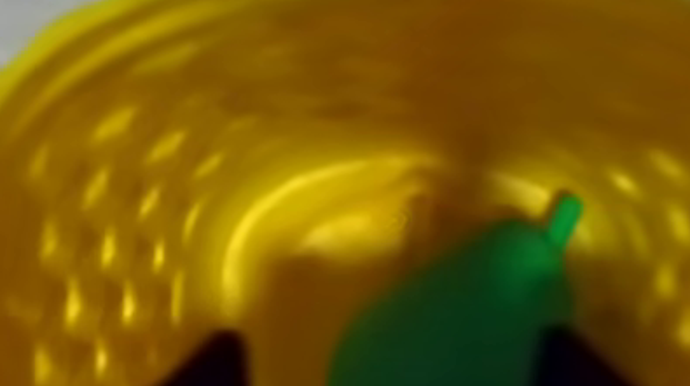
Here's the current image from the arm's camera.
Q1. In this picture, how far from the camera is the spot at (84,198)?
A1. 0.156m

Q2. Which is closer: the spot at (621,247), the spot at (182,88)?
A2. the spot at (182,88)

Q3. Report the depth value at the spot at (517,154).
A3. 0.188m

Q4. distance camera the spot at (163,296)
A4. 0.191m

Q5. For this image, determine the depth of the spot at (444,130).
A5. 0.185m

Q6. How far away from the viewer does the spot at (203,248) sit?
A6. 0.204m

